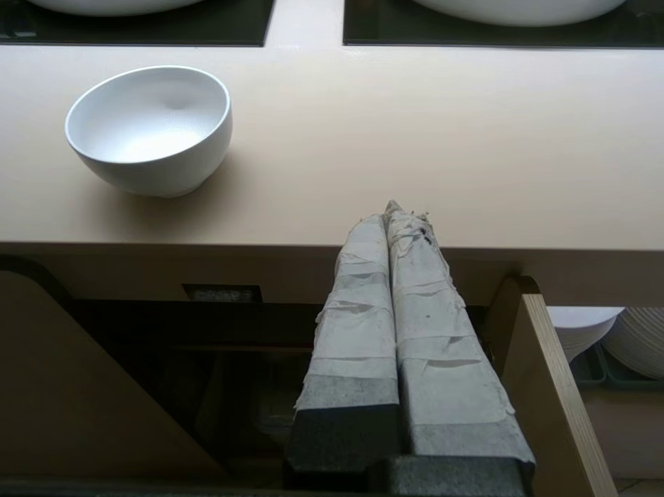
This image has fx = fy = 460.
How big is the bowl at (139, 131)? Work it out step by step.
True size: about 11.1 cm
Edge pixels: (64, 131), (231, 131)
Size in the image = 231 - 64 = 167 px
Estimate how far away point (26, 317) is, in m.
0.421
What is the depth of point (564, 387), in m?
0.308
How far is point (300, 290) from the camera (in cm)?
38.0
